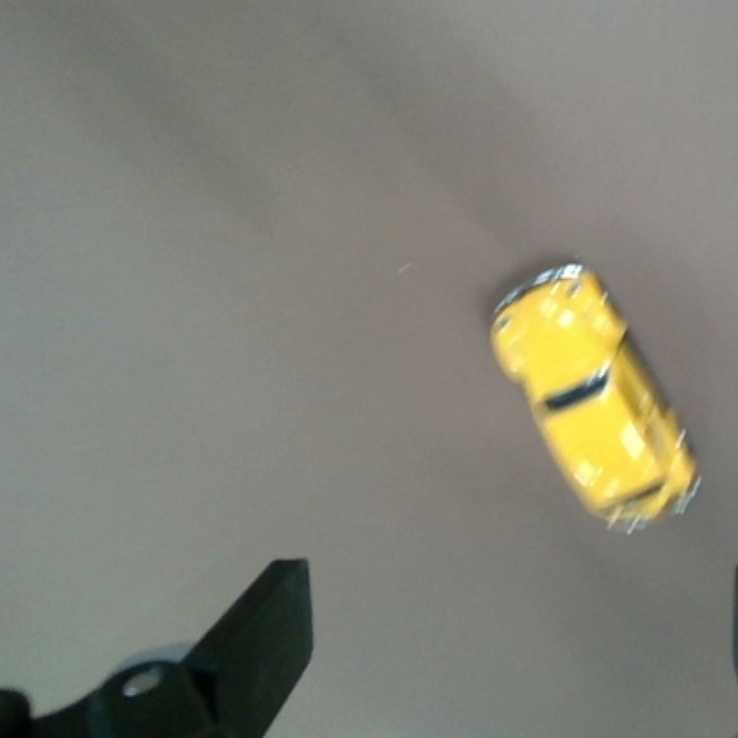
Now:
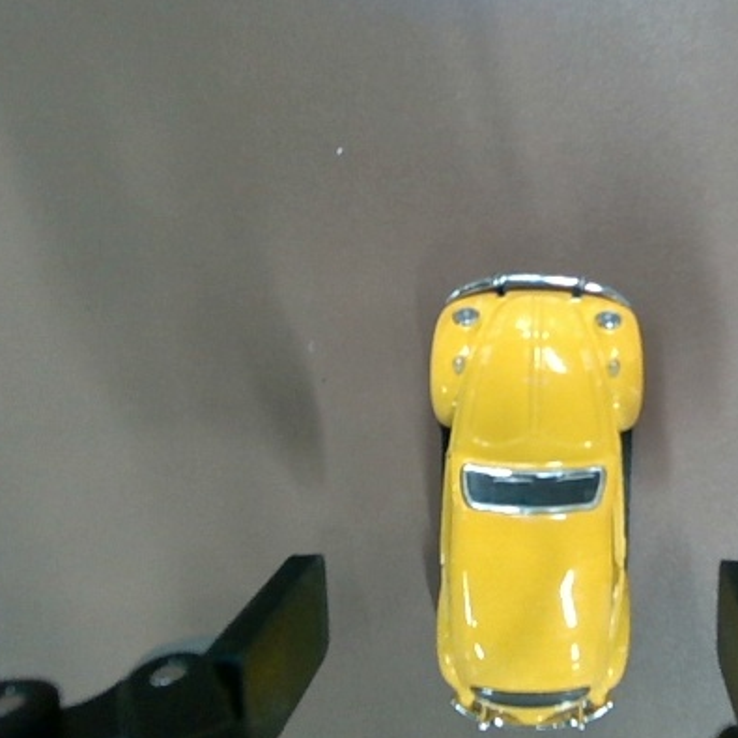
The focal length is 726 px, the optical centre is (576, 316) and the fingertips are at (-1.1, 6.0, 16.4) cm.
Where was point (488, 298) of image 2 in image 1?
[515, 304]
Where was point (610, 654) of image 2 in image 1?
[668, 458]
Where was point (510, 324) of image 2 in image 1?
[532, 311]
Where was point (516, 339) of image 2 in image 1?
[537, 317]
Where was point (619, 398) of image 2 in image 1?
[605, 328]
